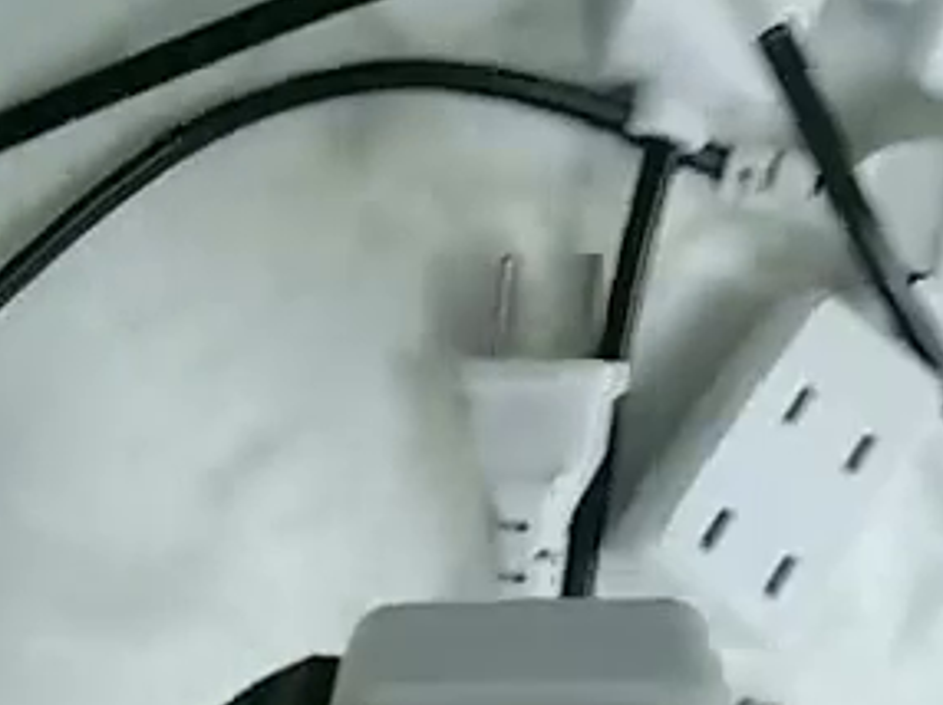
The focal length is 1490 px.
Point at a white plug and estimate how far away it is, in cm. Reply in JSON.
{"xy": [783, 462], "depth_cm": 21.3}
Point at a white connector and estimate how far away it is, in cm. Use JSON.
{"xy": [539, 413], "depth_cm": 21.1}
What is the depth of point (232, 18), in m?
0.206
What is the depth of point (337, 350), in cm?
21.8
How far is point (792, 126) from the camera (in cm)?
22.4
